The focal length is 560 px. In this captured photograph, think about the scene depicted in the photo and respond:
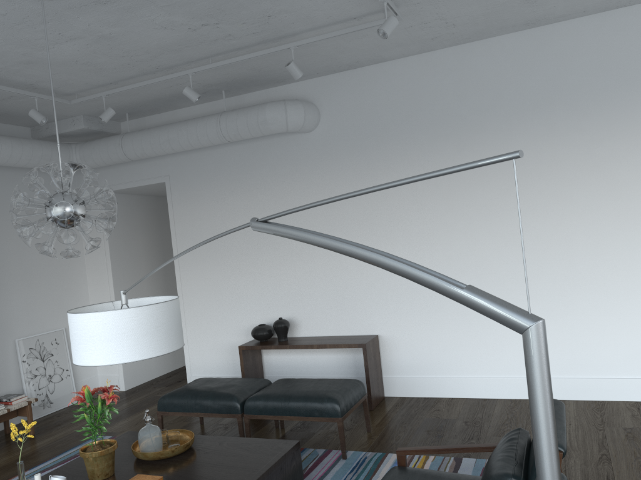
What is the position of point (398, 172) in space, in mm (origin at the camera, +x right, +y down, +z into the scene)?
(743, -647, 5292)

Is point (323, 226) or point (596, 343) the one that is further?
point (323, 226)

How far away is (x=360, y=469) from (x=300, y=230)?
10.4ft

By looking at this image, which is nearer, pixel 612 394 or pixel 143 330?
pixel 143 330

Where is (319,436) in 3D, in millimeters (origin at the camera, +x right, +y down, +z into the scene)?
(-8, 1620, 4569)

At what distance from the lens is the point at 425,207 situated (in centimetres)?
521

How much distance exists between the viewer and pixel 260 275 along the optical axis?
19.5 feet

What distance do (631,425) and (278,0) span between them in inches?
156

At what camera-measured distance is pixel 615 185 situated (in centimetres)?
458

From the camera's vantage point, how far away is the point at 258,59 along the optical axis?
482cm

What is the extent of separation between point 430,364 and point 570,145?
233 cm

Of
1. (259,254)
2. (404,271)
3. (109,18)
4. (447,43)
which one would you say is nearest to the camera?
(404,271)

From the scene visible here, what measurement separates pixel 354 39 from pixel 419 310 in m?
2.52

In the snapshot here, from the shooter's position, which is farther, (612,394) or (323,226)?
(323,226)

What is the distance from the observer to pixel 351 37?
14.8 feet

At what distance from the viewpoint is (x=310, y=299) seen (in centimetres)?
573

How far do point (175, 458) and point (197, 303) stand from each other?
119 inches

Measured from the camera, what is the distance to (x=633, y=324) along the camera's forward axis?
4585 mm

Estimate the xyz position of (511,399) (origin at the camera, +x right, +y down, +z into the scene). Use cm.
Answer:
(171, 143, 497)

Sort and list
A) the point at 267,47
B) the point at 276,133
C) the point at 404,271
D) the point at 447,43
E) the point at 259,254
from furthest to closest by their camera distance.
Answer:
the point at 259,254
the point at 276,133
the point at 447,43
the point at 267,47
the point at 404,271

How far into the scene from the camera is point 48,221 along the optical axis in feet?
9.59

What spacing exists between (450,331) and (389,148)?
1.83 metres

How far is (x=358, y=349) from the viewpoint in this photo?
218 inches
